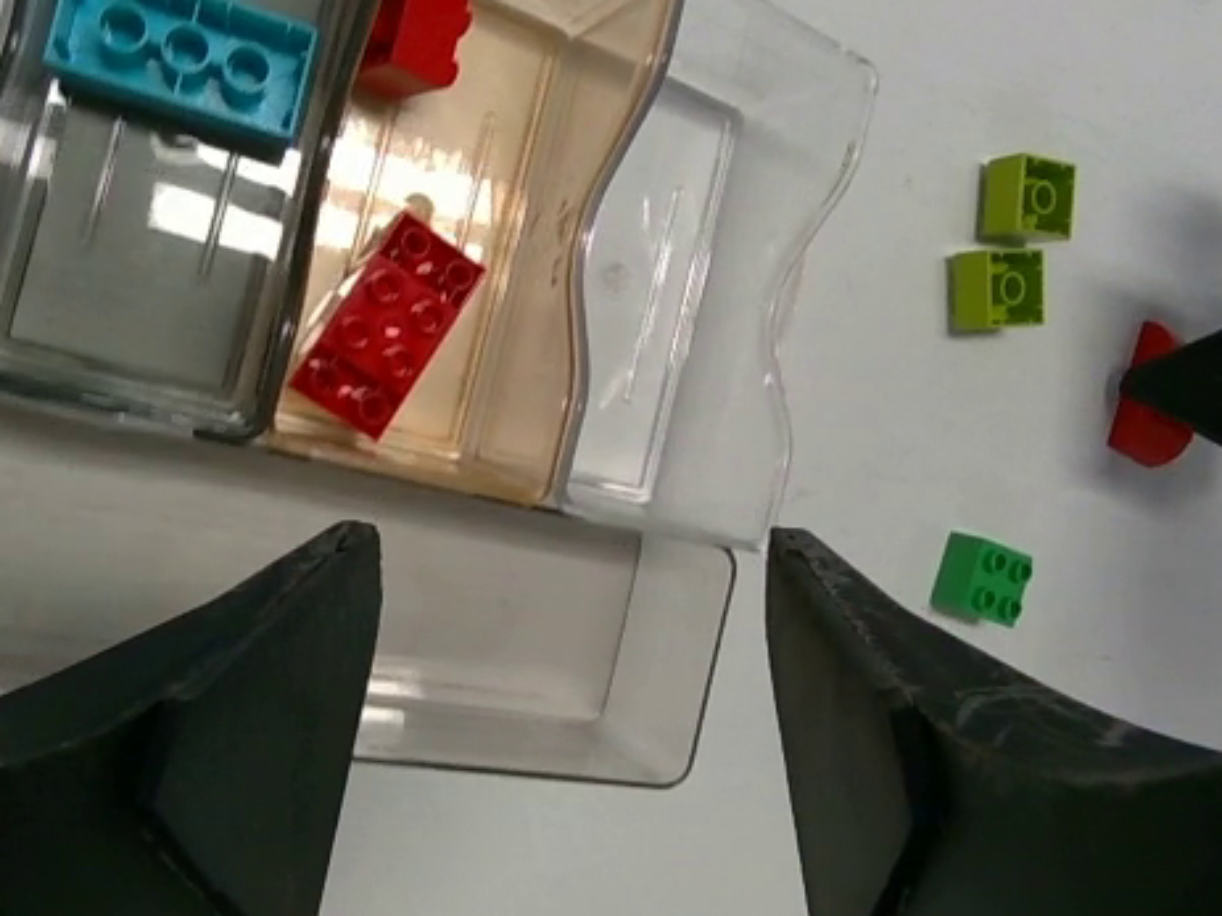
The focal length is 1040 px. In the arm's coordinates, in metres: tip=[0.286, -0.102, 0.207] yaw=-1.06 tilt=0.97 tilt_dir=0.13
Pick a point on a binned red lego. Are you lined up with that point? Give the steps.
Binned red lego: at (399, 310)
Spot straight below the gripper: (290, 476)
Error right in the image ≈ 0.026 m
Error up in the image ≈ 0.051 m
Image right, in the arm's axes = (cos(yaw), sin(yaw)) = (cos(-1.06), sin(-1.06)) = (0.489, -0.872)
Image up, in the arm's axes = (-sin(yaw), cos(yaw)) = (0.872, 0.489)
Move = error right · image right + error up · image up = 0.026 · (0.489, -0.872) + 0.051 · (0.872, 0.489) = (0.057, 0.002) m
New position = tip + move = (0.286, -0.102) + (0.057, 0.002) = (0.343, -0.100) m
Length of the move = √(0.057² + 0.002²) = 0.057 m
Lined up (within 0.02 m)? 0.057 ≥ 0.02, so no
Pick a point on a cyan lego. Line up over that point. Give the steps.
Cyan lego: at (146, 40)
Spot straight below the gripper: (290, 476)
Error right in the image ≈ -0.044 m
Error up in the image ≈ 0.118 m
Image right, in the arm's axes = (cos(yaw), sin(yaw)) = (cos(-1.06), sin(-1.06)) = (0.489, -0.872)
Image up, in the arm's axes = (-sin(yaw), cos(yaw)) = (0.872, 0.489)
Move = error right · image right + error up · image up = -0.044 · (0.489, -0.872) + 0.118 · (0.872, 0.489) = (0.081, 0.096) m
New position = tip + move = (0.286, -0.102) + (0.081, 0.096) = (0.367, -0.006) m
Length of the move = √(0.081² + 0.096²) = 0.126 m
Lined up to begin with (within 0.02 m)? 0.126 ≥ 0.02, so no
